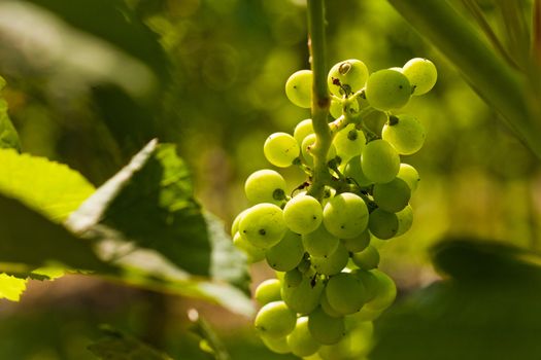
How far away does the green leaf near (164,232) sit from the point where this was shot? Answer in cm. Leave out the unit.
36.4
